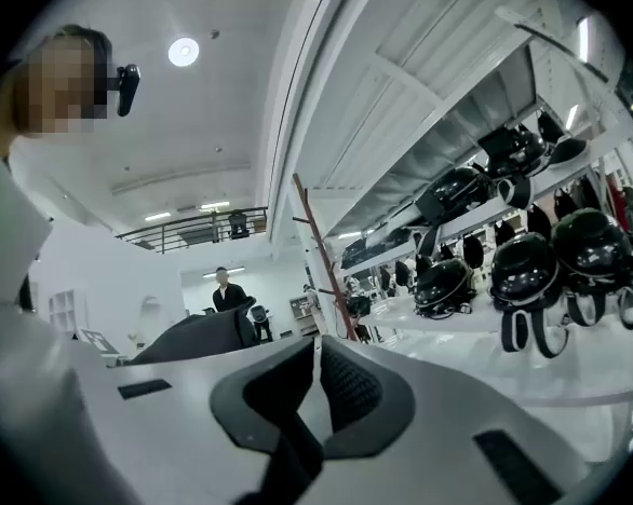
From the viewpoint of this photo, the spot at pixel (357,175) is 2.50m away.
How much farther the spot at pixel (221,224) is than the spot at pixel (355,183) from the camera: 1.23m.
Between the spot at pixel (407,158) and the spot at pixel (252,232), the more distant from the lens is the spot at pixel (252,232).
